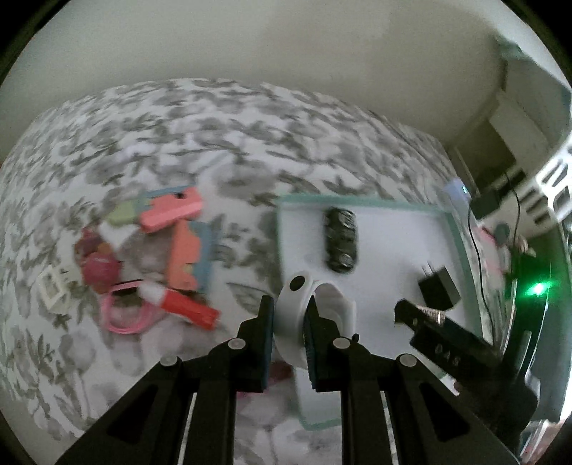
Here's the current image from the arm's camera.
Relative to the camera, the spot at pixel (231, 228) sits at a depth of 231 mm.
Relative to the camera, the spot at pixel (207, 135) sits at a depth of 274 mm.
Relative to the camera, the spot at pixel (435, 92) sits at a depth of 357 mm.
Relative to the camera, the spot at pixel (423, 265) sits at a depth of 264 mm.
